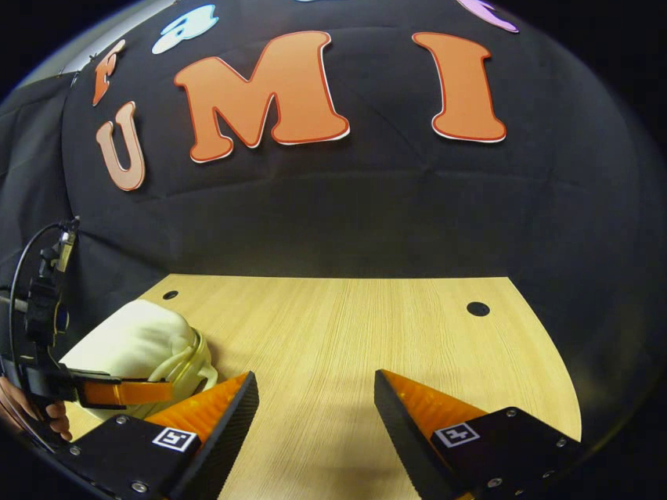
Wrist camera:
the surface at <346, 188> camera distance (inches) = 19
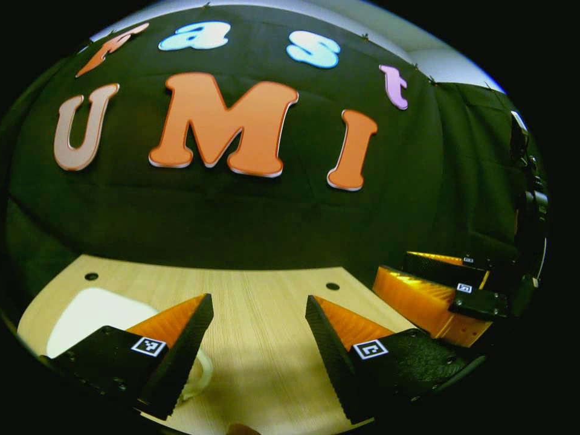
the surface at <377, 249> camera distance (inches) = 31
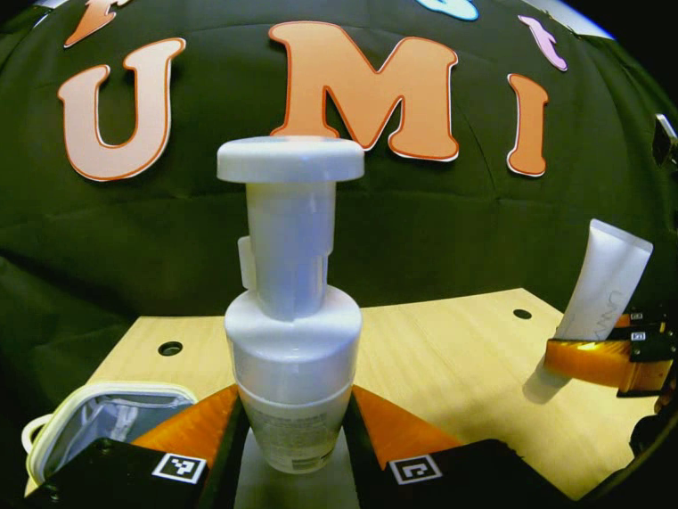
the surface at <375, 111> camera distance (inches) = 19
